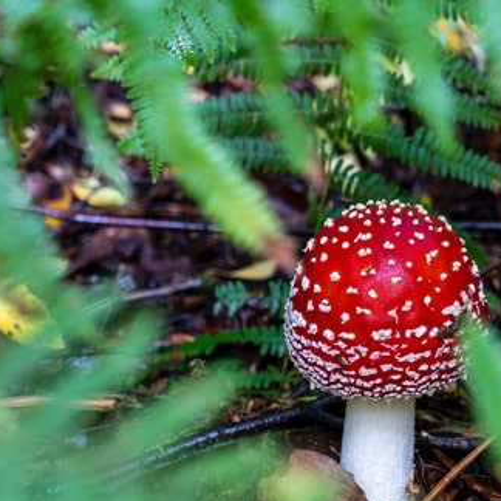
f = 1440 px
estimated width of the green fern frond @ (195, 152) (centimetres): 1.7
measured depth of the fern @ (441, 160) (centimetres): 67.3
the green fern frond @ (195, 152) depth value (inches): 15.0
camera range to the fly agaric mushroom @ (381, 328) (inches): 21.6
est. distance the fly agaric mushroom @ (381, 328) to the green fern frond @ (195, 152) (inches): 7.1
